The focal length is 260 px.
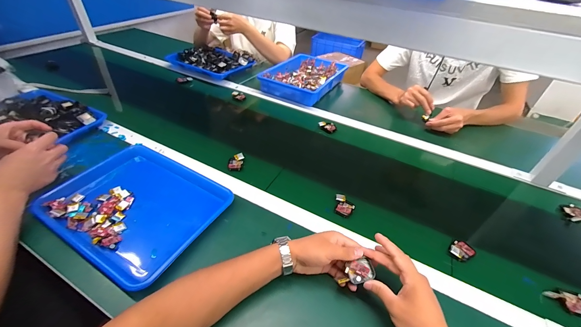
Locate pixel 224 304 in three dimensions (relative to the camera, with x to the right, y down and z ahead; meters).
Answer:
(-0.096, 0.205, 0.375)

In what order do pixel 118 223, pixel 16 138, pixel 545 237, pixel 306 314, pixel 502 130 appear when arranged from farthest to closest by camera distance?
pixel 502 130 → pixel 545 237 → pixel 16 138 → pixel 118 223 → pixel 306 314

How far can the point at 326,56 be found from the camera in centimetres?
245.7

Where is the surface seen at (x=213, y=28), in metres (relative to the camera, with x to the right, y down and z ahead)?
(-0.365, -0.642, 1.221)

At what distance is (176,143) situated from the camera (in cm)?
193.4

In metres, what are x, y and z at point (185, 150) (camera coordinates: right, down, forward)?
(-0.819, -0.104, 2.014)

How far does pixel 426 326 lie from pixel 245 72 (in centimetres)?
103.1

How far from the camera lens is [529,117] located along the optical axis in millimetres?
2130

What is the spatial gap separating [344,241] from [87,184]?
561 millimetres

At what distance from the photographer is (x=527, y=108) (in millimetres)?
2103

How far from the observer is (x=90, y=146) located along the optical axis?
681mm

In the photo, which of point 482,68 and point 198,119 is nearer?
point 482,68

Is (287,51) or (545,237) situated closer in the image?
(545,237)

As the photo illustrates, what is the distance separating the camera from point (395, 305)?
14.18 inches

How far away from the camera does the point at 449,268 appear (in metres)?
0.493

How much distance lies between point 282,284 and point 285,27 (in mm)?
1061

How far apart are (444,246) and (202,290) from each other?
463mm

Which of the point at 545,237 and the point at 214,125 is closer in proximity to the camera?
the point at 545,237

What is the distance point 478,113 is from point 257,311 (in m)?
0.877

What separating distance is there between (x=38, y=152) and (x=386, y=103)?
1.101 metres

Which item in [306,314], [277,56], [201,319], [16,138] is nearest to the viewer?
[201,319]

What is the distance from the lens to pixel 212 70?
39.57 inches

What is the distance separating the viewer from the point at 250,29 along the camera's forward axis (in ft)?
3.358
